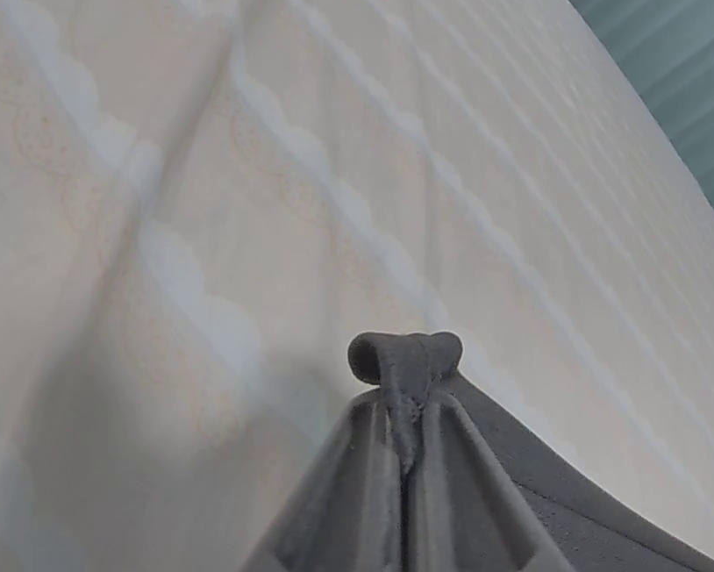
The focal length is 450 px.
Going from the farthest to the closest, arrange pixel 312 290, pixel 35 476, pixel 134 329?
pixel 312 290 > pixel 134 329 > pixel 35 476

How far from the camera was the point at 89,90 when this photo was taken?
136 mm

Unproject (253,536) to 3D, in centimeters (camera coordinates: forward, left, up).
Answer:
(12.7, 3.0, -7.3)

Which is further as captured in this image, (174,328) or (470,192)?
(470,192)

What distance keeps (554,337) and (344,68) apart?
19.4cm

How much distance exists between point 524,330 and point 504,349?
2.4 cm

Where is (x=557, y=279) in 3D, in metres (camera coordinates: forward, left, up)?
(0.281, -0.129, 0.000)

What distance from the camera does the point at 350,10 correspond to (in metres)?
0.250

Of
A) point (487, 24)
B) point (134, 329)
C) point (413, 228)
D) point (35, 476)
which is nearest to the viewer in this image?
point (35, 476)

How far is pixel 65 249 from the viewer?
4.69 inches

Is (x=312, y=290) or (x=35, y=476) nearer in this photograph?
(x=35, y=476)

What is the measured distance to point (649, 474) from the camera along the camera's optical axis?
0.879ft

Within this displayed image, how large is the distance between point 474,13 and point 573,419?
0.376 meters

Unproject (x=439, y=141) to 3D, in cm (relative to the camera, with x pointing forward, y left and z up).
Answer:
(25.4, -4.8, 8.4)

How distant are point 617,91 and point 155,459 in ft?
2.990

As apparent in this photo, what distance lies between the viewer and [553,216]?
310 mm

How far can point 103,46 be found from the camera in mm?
143

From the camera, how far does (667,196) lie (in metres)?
0.624

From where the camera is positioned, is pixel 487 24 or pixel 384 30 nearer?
pixel 384 30

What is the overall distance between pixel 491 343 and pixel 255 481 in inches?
5.11

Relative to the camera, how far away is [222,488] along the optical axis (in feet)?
0.417

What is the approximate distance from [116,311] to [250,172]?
73 millimetres

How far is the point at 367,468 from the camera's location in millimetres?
76
